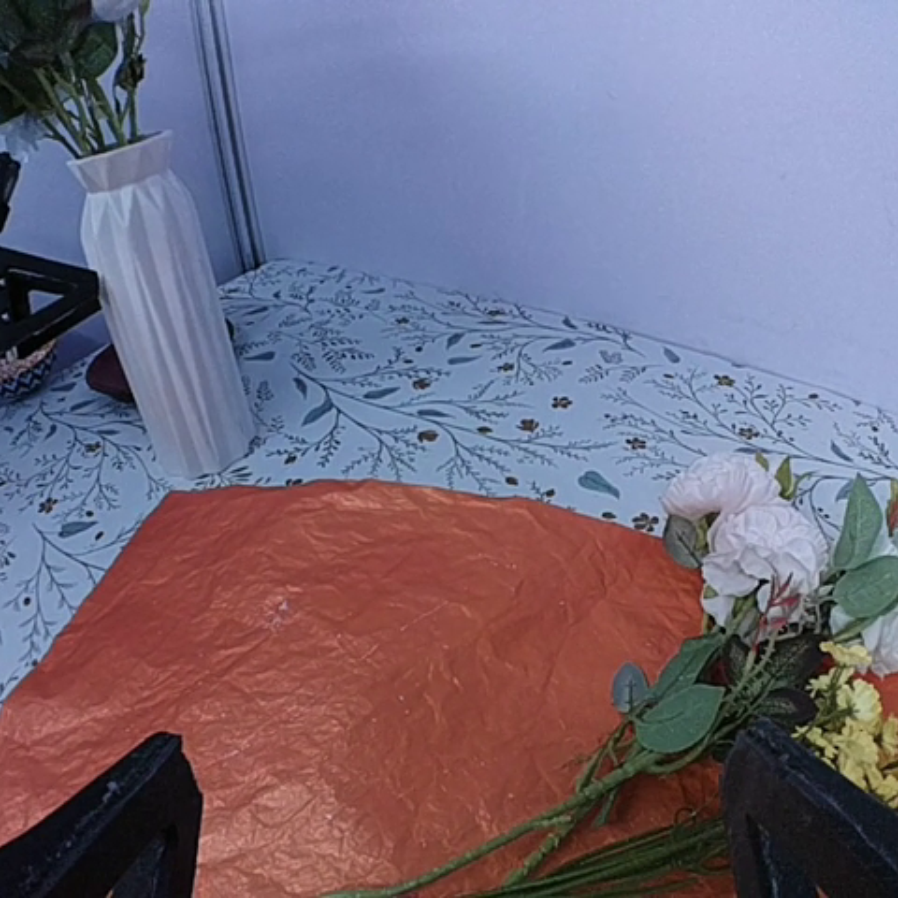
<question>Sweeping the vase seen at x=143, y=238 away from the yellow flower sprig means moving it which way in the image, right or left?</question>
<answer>left</answer>
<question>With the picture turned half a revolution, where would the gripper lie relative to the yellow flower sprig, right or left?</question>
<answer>right</answer>
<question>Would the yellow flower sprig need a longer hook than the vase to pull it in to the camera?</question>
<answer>no</answer>
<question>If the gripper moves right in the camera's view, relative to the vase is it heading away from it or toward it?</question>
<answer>away from it</answer>
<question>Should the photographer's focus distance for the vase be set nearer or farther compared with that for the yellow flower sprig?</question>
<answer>farther</answer>
